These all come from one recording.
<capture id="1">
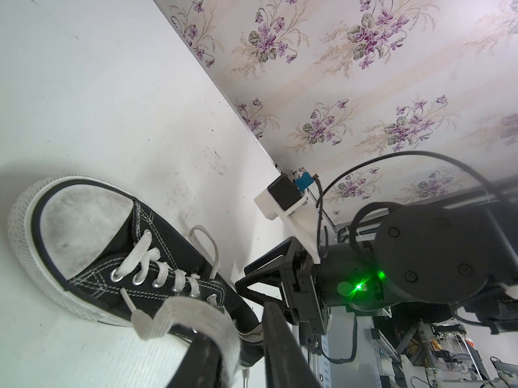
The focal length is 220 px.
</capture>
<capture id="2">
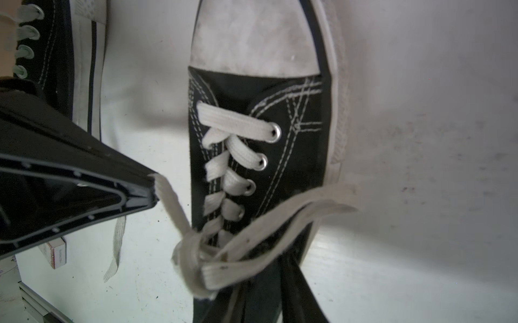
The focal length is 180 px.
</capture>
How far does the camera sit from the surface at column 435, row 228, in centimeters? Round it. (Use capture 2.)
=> 9 centimeters
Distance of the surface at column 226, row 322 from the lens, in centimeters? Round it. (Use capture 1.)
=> 8 centimeters
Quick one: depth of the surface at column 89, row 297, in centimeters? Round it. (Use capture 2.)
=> 30 centimeters
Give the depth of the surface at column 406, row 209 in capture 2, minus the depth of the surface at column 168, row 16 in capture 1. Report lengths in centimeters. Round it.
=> -35 centimeters
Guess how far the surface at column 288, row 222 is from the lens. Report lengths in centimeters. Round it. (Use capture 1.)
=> 23 centimeters
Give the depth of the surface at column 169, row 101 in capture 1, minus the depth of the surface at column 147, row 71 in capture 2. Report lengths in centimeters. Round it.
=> 14 centimeters
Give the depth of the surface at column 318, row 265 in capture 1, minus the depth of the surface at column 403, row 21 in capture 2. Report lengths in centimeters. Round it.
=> 16 centimeters
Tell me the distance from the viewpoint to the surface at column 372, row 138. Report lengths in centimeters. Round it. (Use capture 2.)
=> 9 centimeters
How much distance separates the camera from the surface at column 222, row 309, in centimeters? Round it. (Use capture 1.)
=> 21 centimeters
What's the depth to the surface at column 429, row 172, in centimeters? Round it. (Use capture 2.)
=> 9 centimeters
